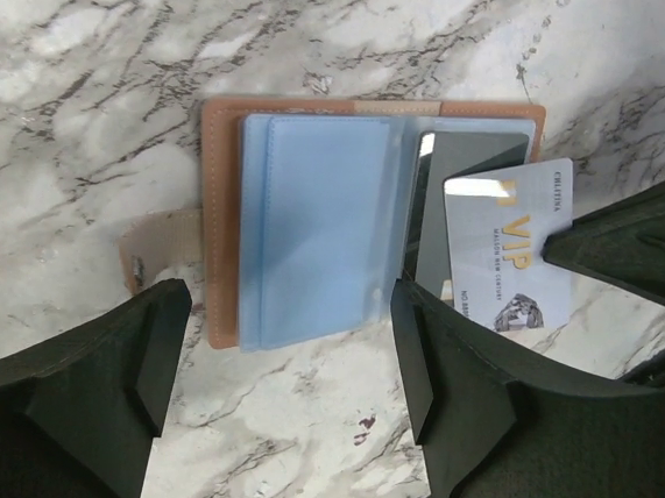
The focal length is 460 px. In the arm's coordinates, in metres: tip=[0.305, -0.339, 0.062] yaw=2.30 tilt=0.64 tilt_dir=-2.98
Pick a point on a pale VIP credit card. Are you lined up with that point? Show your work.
Pale VIP credit card: pixel (503, 213)
Spot straight below the gripper: (260, 255)
Offset right in the image ≈ 0.109 m
Offset up in the image ≈ 0.008 m
Image right, in the arm's axes = (cos(yaw), sin(yaw)) = (cos(2.30), sin(2.30)) = (-0.666, 0.746)
Image up, in the arm's axes = (-sin(yaw), cos(yaw)) = (-0.746, -0.666)
Move = offset right × image right + offset up × image up = 0.109 × (-0.666, 0.746) + 0.008 × (-0.746, -0.666) = (-0.079, 0.076) m
New position = tip + move = (0.305, -0.339) + (-0.079, 0.076) = (0.226, -0.263) m
Length of the move = √((-0.079)² + 0.076²) = 0.110 m
Lined up (within 0.02 m)? 0.110 ≥ 0.02, so no
